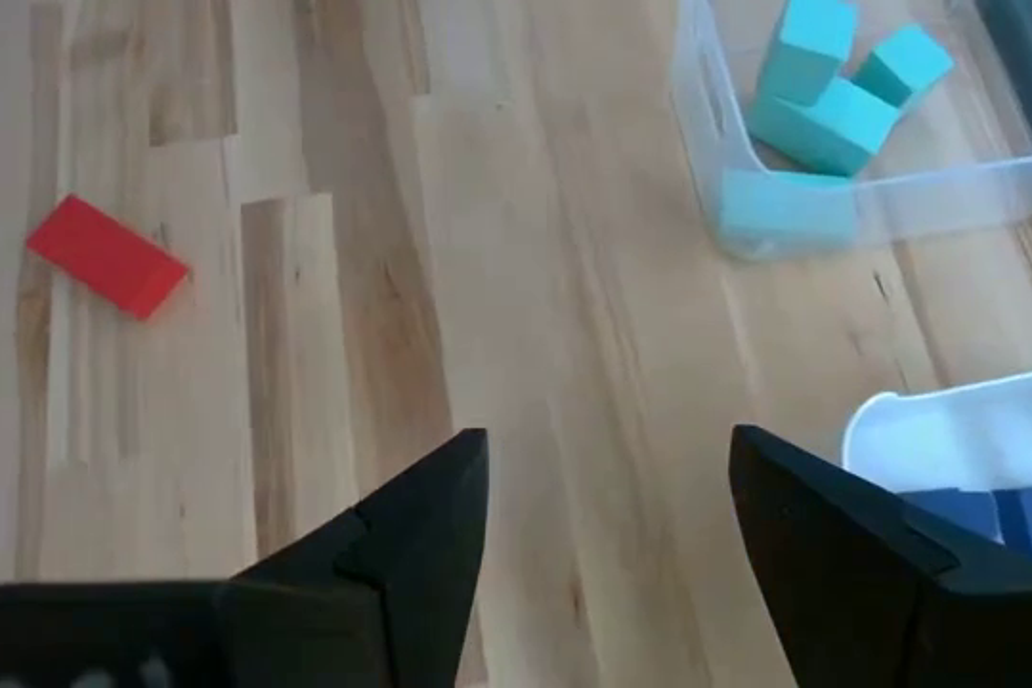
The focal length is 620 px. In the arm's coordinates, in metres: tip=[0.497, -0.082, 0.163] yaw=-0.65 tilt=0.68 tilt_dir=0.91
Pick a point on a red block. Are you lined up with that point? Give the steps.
Red block: pixel (81, 239)
Where the gripper would land if it went straight down: (579, 511)
Gap right in the picture: about -0.230 m
Gap up in the picture: about 0.117 m
Picture right, in the arm's axes = (cos(yaw), sin(yaw)) = (cos(-0.65), sin(-0.65)) = (0.796, -0.605)
Picture up, in the arm's axes = (-sin(yaw), cos(yaw)) = (0.605, 0.796)
Move = gap right * picture right + gap up * picture up = -0.230 * (0.796, -0.605) + 0.117 * (0.605, 0.796) = (-0.112, 0.232) m
New position = tip + move = (0.497, -0.082) + (-0.112, 0.232) = (0.385, 0.150) m
Length of the move = sqrt((-0.112)^2 + 0.232^2) = 0.258 m
Lined up (within 0.02 m)? 0.258 >= 0.02, so no
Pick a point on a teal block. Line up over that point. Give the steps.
Teal block: pixel (828, 134)
Where the gripper would land if it went straight down: (579, 511)
Gap right in the picture: about 0.115 m
Gap up in the picture: about 0.169 m
Picture right, in the arm's axes = (cos(yaw), sin(yaw)) = (cos(-0.65), sin(-0.65)) = (0.796, -0.605)
Picture up, in the arm's axes = (-sin(yaw), cos(yaw)) = (0.605, 0.796)
Move = gap right * picture right + gap up * picture up = 0.115 * (0.796, -0.605) + 0.169 * (0.605, 0.796) = (0.194, 0.065) m
New position = tip + move = (0.497, -0.082) + (0.194, 0.065) = (0.691, -0.017) m
Length of the move = sqrt(0.194^2 + 0.065^2) = 0.205 m
Lined up before moving (within 0.02 m)? 0.205 >= 0.02, so no
